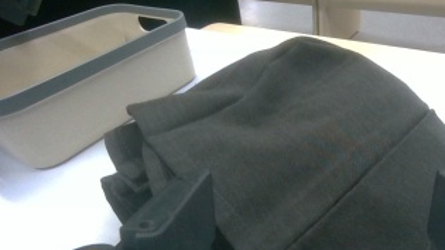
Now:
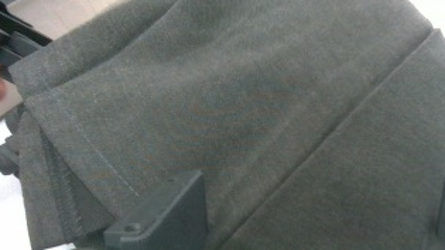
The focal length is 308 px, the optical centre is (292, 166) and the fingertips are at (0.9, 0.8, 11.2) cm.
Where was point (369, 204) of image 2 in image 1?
[392, 222]
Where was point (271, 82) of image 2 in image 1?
[324, 139]
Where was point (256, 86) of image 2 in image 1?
[313, 141]
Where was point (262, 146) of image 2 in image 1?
[318, 178]
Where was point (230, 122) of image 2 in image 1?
[296, 160]
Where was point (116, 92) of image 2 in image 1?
[215, 139]
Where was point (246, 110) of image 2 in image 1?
[307, 154]
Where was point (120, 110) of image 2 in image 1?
[219, 152]
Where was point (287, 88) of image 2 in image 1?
[335, 143]
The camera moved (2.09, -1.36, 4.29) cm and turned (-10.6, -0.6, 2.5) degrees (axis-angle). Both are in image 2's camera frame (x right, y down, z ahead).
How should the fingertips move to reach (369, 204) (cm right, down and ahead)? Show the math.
In image 1: (392, 222)
Lens distortion: small
Without the rotation = (392, 222) rotated by (10.6, 0.6, -2.5) degrees = (395, 160)
Shift in y = 160 - 204 = -44 px
Pixels from centre = 160 - 166 = -6 px
Depth = (focal length * move down - pixels from centre * move ahead) / shift = (308 * (-1.36) - (-6) * 4.29) / (-44) = (-418.88 - (-25.74)) / (-44) = -393.14 / (-44) = 8.9 cm
Right of the camera = (x - centre x) * depth / focal length = (369 - 292) * 8.9 / 308 = 2.2 cm
Down from the camera = (y - centre y) * depth / focal length = (204 - 166) * 8.9 / 308 = 1.1 cm
From the fingertips = (right, down, depth) - fingertips = (2.2, 1.1, 8.9) - (0.9, 0.8, 11.2) = (1.3, 0.3, -2.3) cm
Is that point where the fingertips would close? yes
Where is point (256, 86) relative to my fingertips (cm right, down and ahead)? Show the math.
In image 1: (313, 141)
Lens distortion: small
Without the rotation = (313, 141) rotated by (10.6, 0.6, -2.5) degrees = (315, 81)
Shift in x = 315 - 256 = 59 px
Pixels from centre = 315 - 292 = 23 px
Depth = (focal length * move right - pixels from centre * move ahead) / shift = (308 * 2.09 - 23 * 4.29) / 59 = (643.72 - 98.67) / 59 = 545.05 / 59 = 9.2 cm
Right of the camera = (x - centre x) * depth / focal length = (256 - 292) * 9.2 / 308 = -1.1 cm
Down from the camera = (y - centre y) * depth / focal length = (86 - 166) * 9.2 / 308 = -2.4 cm
From the fingertips = (right, down, depth) - fingertips = (-1.1, -2.4, 9.2) - (0.9, 0.8, 11.2) = (-2.0, -3.2, -2.0) cm
Is that point where the fingertips would close? no
